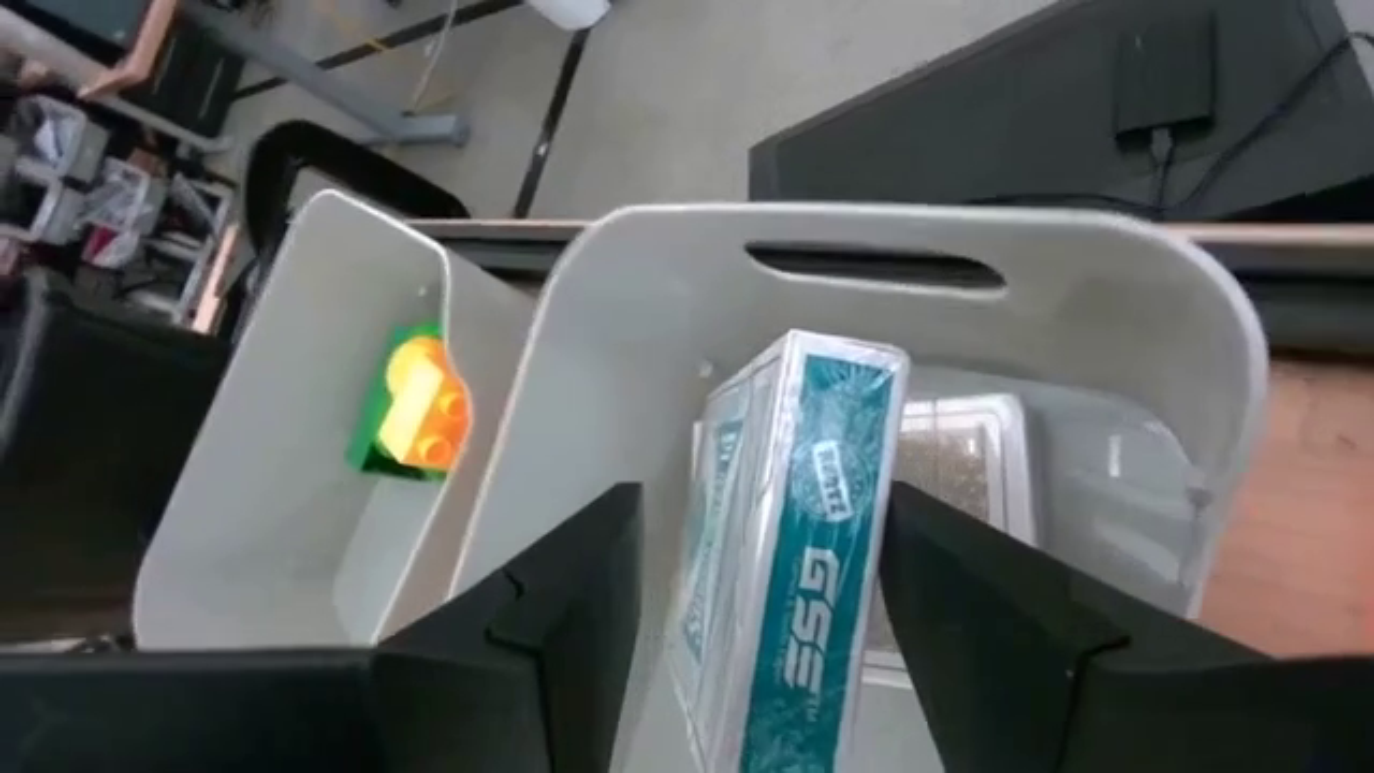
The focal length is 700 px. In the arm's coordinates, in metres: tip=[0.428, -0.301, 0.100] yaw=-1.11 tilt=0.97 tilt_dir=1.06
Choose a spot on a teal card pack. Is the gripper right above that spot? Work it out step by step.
Teal card pack: at (799, 537)
Going straight down, the gripper lands at: (757, 508)
Error right in the picture ≈ 0.010 m
Error up in the picture ≈ -0.006 m
Picture right, in the arm's axes = (cos(yaw), sin(yaw)) = (cos(-1.11), sin(-1.11)) = (0.445, -0.896)
Picture up, in the arm's axes = (-sin(yaw), cos(yaw)) = (0.896, 0.445)
Move = error right · picture right + error up · picture up = 0.010 · (0.445, -0.896) + (-0.006) · (0.896, 0.445) = (-0.001, -0.012) m
Target = tip + move = (0.428, -0.301) + (-0.001, -0.012) = (0.427, -0.313) m
Length of the move = √((-0.001)² + (-0.012)²) = 0.012 m
Lined up (within 0.02 m)? 0.012 < 0.02, so yes
